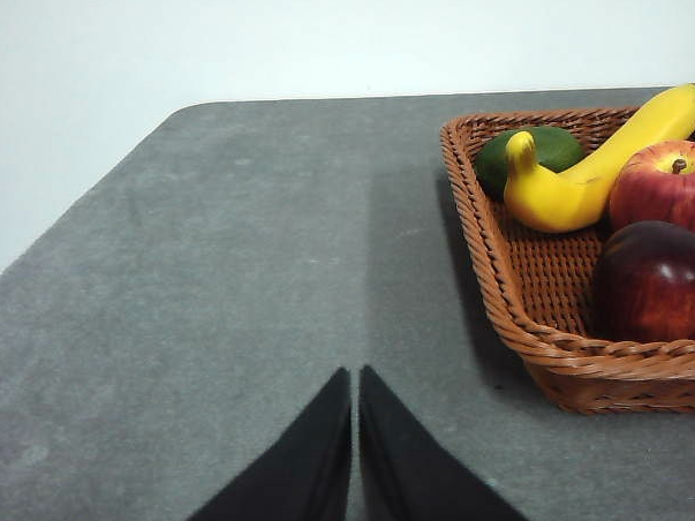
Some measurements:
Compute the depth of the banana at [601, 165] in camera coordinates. 0.354 m.
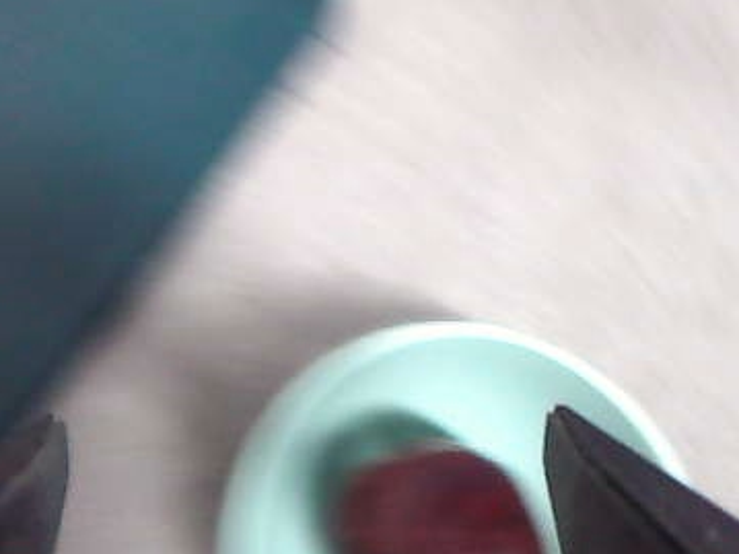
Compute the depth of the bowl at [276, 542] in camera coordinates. 0.289 m.
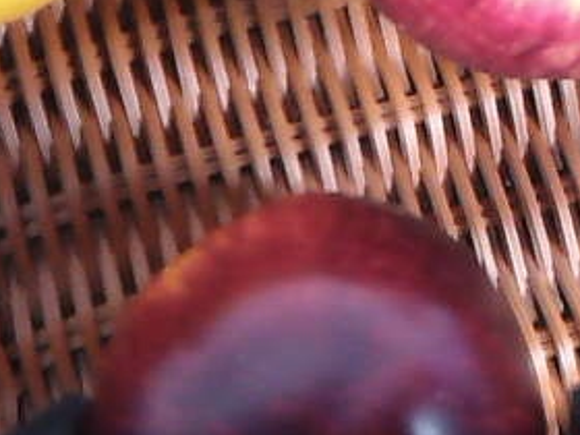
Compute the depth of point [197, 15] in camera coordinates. 0.165 m.
